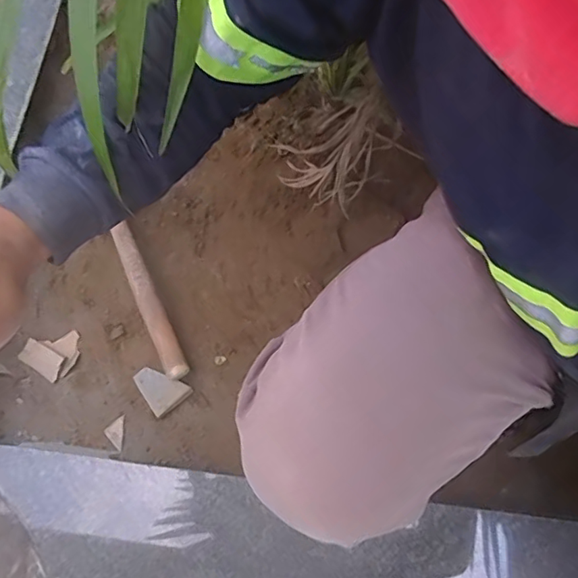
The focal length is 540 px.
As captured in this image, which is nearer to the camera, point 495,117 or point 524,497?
point 495,117

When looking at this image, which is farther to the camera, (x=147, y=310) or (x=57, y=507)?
(x=147, y=310)

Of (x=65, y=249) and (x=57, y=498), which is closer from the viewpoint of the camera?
(x=65, y=249)

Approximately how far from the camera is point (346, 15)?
26.9 centimetres

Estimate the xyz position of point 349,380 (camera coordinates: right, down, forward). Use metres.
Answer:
(0.036, 0.055, 0.321)

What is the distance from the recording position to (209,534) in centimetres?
58.1

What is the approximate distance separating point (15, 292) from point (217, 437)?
45.8cm

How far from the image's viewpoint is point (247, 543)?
1.895 feet

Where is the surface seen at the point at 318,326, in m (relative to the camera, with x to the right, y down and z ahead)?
(0.019, 0.024, 0.349)

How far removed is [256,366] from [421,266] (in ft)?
0.444

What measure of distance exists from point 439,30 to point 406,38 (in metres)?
0.020

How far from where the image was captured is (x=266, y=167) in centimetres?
80.5

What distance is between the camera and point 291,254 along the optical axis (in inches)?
30.10

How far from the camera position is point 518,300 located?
34.3 cm

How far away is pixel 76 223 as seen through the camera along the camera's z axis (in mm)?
350

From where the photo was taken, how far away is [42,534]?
0.589 m

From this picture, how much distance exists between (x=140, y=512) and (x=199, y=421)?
0.156 meters

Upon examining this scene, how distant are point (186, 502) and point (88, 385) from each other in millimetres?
278

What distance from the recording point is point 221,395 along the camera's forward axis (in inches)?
28.57

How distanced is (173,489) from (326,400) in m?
0.358

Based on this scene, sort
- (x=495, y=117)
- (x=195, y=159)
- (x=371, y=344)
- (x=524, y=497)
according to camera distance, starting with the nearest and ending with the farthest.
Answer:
(x=495, y=117) < (x=371, y=344) < (x=195, y=159) < (x=524, y=497)

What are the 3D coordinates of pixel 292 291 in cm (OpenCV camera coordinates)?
(0.4, 0.3, 74.7)

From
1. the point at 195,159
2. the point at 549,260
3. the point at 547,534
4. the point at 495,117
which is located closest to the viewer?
the point at 495,117
